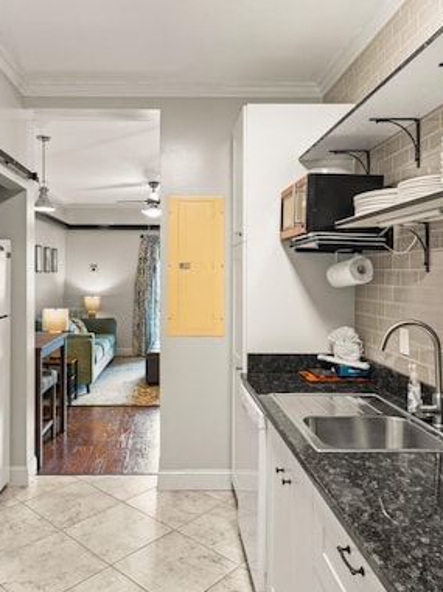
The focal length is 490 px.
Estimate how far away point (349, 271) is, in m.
2.38
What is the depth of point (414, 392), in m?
1.85
